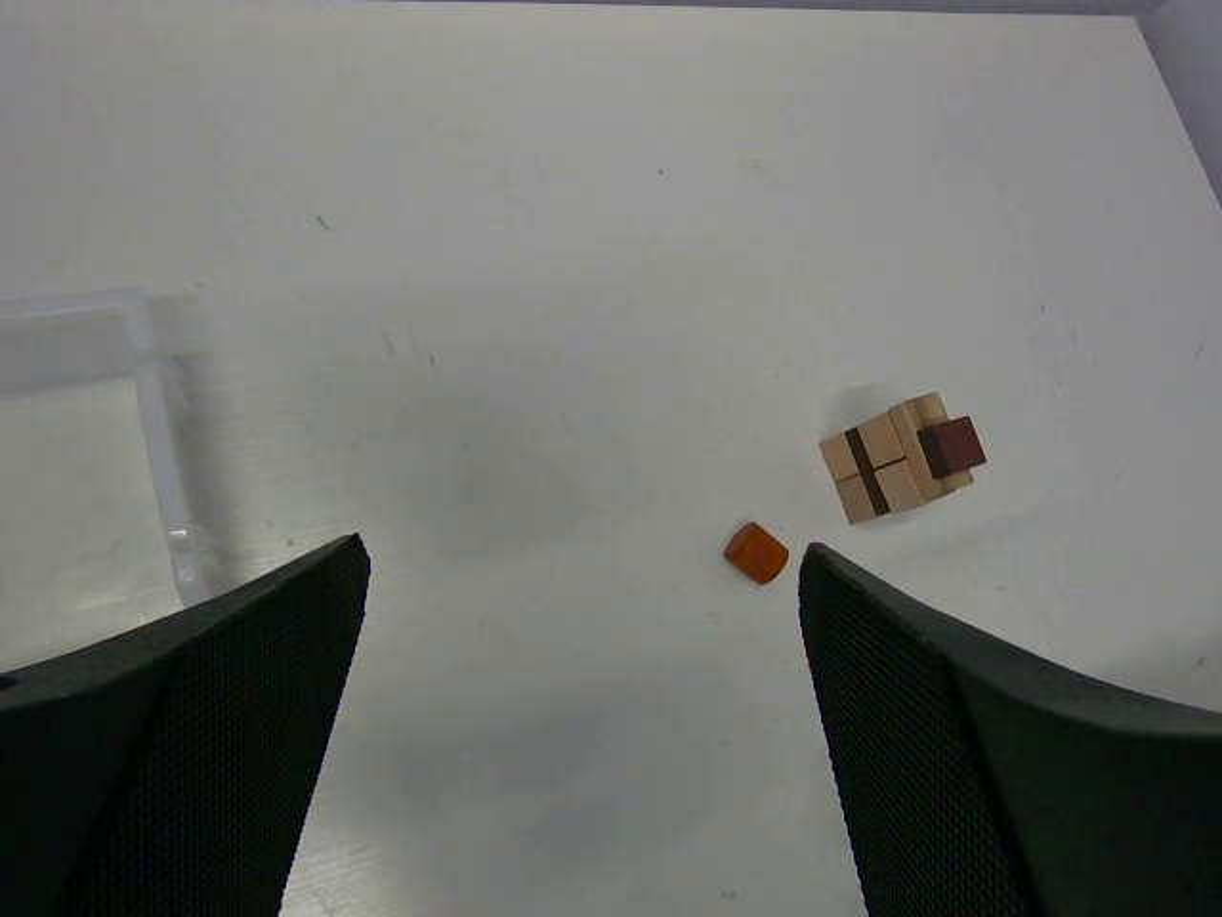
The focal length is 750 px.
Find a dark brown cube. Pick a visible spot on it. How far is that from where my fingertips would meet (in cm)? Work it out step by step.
Where the fingertips would meet: pixel (578, 552), depth ≈ 14.9 cm
Dark brown cube: pixel (951, 447), depth ≈ 42.9 cm
Forward = object depth - fingertip depth = 42.9 - 14.9 = 28.0 cm
Right of the fingertips ≈ 20.4 cm
Down from the fingertips ≈ -2.7 cm
Distance = √(forward² + right² + down²) = √(28.0² + 20.4² + (-2.7)²) = 34.7 cm
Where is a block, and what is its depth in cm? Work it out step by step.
Location: (753, 549)
Edge pixels: (734, 535), (778, 571)
Apparent size = √((778 - 734)² + (571 - 535)²) = 57 px
Real size ≈ 3.5 cm
Depth = focal length · real size / apparent size = 750 · 3.5 / 57 = 46.1 cm
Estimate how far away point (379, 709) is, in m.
0.401
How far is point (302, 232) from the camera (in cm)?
45.2
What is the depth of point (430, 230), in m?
0.477
